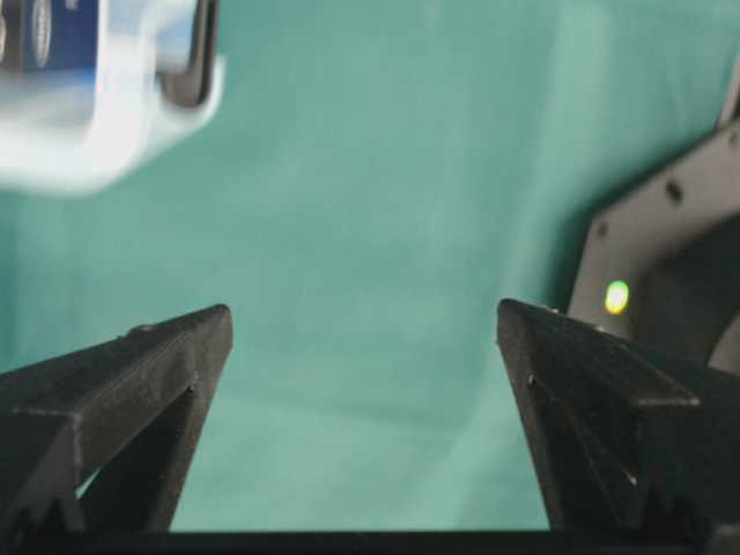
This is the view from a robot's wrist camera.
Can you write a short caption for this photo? An open gripper hovers over a green cloth-like surface, with a white holder at the top left and a dark device at the right.
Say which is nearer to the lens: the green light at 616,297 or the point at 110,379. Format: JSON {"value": "point at 110,379"}
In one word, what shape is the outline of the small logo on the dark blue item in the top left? Oval
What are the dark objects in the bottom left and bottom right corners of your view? They are the two fingers of your gripper, held open.
